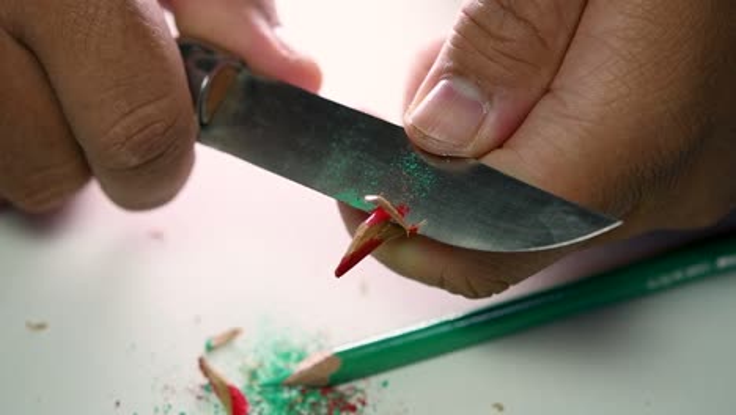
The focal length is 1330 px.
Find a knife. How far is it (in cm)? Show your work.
Pixel: (371, 162)
Opposite edges: (189, 87), (604, 231)
Apparent size = √((604 − 189)² + (231 − 87)²) = 439 px
Physical size ≈ 8.6 cm
Distance = focal length × physical size ÷ apparent size = 1330 × 8.6 ÷ 439 = 26.1 cm
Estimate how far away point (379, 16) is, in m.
0.381
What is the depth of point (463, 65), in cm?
25.9
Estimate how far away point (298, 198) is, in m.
0.322
